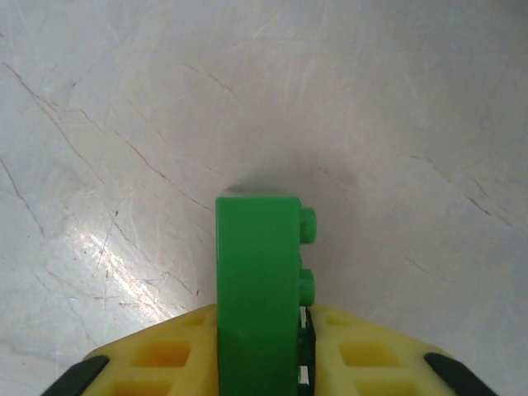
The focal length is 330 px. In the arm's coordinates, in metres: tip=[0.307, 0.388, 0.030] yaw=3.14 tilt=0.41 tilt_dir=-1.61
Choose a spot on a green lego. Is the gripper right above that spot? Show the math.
Green lego: at (257, 264)
Spot straight below the gripper: (265, 321)
Error right in the picture: about -0.002 m
Error up in the picture: about 0.022 m
Picture right, in the arm's axes = (cos(yaw), sin(yaw)) = (cos(3.14), sin(3.14)) = (-1.000, 0.002)
Picture up, in the arm's axes = (-sin(yaw), cos(yaw)) = (-0.002, -1.000)
Move = error right * picture right + error up * picture up = -0.002 * (-1.000, 0.002) + 0.022 * (-0.002, -1.000) = (0.002, -0.022) m
Goal = tip + move = (0.307, 0.388) + (0.002, -0.022) = (0.309, 0.366) m
Length of the move = sqrt(0.002^2 + (-0.022)^2) = 0.022 m
Lined up (within 0.02 m)? 0.022 >= 0.02, so no
